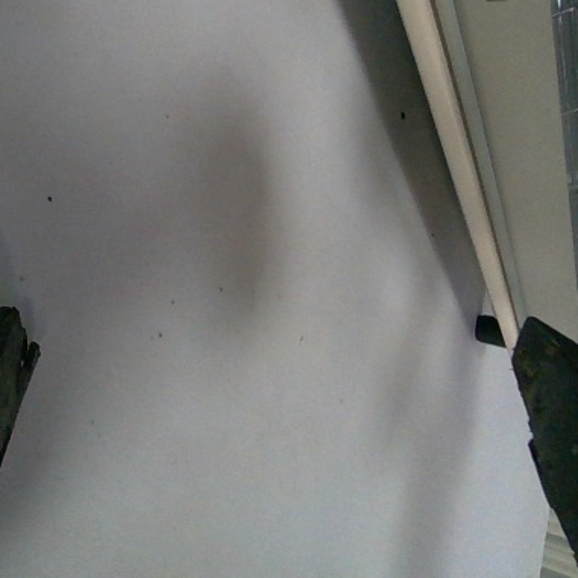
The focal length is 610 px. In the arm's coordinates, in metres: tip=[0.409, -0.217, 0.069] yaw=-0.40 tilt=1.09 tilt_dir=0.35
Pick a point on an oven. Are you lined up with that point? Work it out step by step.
Oven: pixel (507, 78)
Where the gripper would land if it went straight down: (123, 324)
Offset right in the image ≈ 0.096 m
Offset up in the image ≈ 0.071 m
Image right, in the arm's axes = (cos(yaw), sin(yaw)) = (cos(-0.40), sin(-0.40)) = (0.921, -0.389)
Image up, in the arm's axes = (-sin(yaw), cos(yaw)) = (0.389, 0.921)
Move = offset right × image right + offset up × image up = 0.096 × (0.921, -0.389) + 0.071 × (0.389, 0.921) = (0.116, 0.028) m
Goal = tip + move = (0.409, -0.217) + (0.116, 0.028) = (0.525, -0.189) m
Length of the move = √(0.116² + 0.028²) = 0.119 m
Lined up (within 0.02 m)? 0.119 ≥ 0.02, so no
